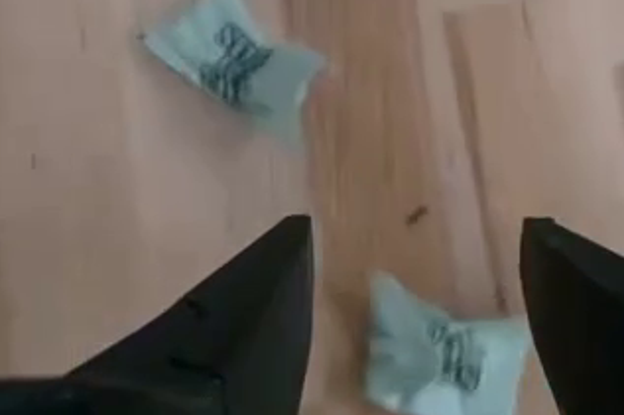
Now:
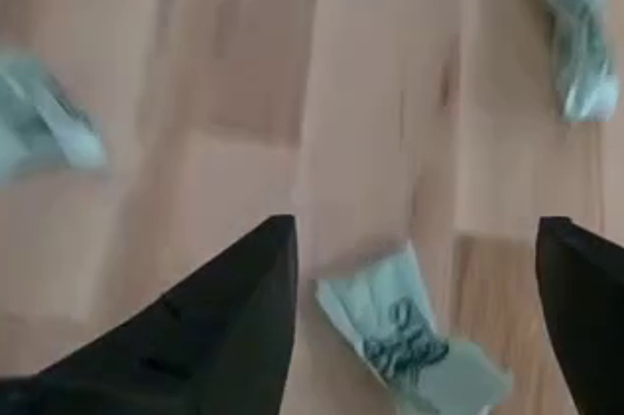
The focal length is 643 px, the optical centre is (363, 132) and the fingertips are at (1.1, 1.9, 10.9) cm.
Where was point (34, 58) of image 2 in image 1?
out of view
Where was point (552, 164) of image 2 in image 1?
out of view
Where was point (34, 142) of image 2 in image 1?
out of view
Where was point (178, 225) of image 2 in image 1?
[1, 17]
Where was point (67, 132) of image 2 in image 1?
out of view
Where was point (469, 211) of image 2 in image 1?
out of view
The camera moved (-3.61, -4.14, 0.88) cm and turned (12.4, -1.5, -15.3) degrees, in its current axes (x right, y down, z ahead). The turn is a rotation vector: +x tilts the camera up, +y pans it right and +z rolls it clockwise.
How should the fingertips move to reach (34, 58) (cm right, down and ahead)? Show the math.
Same point in image 1: out of view, so can't triangulate
Estimated depth ≈ 16.9 cm
Right of the camera = (x − centre x) × depth / focal length = (34 − 363) × 16.9 / 643 = -8.6 cm
Down from the camera = (y − centre y) × depth / focal length = (58 − 132) × 16.9 / 643 = -1.9 cm
From the fingertips = (right, down, depth) − fingertips = (-8.6, -1.9, 16.9) − (1.1, 1.9, 10.9) = (-9.7, -3.8, 6.0) cm
Is that point where the fingertips would close? no
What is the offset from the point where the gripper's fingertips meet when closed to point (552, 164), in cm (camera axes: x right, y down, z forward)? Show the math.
Same point in image 1: out of view, so can't triangulate
Estimated depth ≈ 18.4 cm
Right of the camera = (x − centre x) × depth / focal length = (552 − 363) × 18.4 / 643 = 5.4 cm
Down from the camera = (y − centre y) × depth / focal length = (164 − 132) × 18.4 / 643 = 0.9 cm
From the fingertips = (right, down, depth) − fingertips = (5.4, 0.9, 18.4) − (1.1, 1.9, 10.9) = (4.3, -1.0, 7.5) cm
Is that point where the fingertips would close? no
